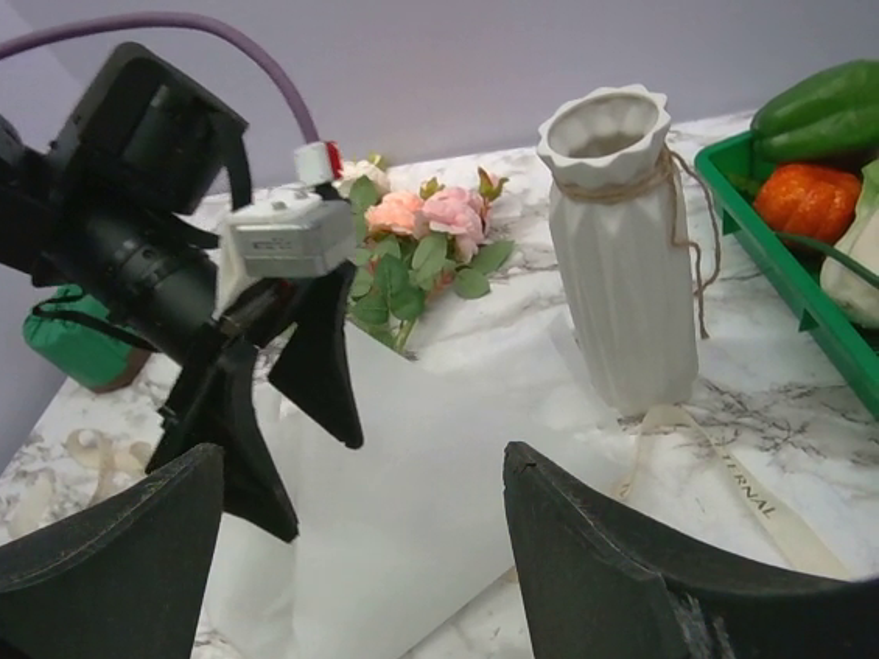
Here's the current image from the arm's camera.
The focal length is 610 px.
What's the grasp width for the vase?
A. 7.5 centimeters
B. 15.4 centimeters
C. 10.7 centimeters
A.
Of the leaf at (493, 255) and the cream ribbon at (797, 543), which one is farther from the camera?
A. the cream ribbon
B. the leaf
B.
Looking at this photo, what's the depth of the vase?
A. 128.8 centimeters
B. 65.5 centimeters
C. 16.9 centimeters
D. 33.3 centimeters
D.
